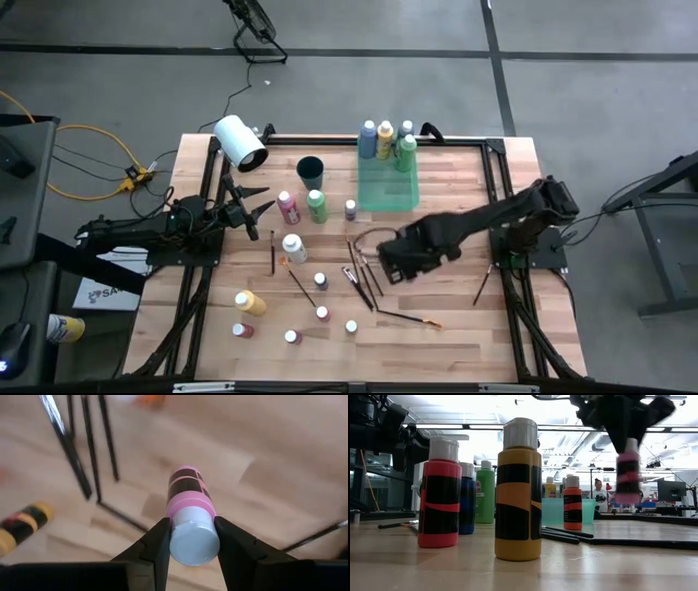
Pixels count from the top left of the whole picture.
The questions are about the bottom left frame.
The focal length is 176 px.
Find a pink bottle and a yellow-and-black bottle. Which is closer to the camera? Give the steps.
Pink bottle: pixel (187, 501), depth: about 10.4 cm
Yellow-and-black bottle: pixel (22, 525), depth: about 20.7 cm
Depths: 10.4 < 20.7
Answer: pink bottle
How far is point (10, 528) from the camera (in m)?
0.195
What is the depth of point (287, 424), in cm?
19.9
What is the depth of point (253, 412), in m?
0.195
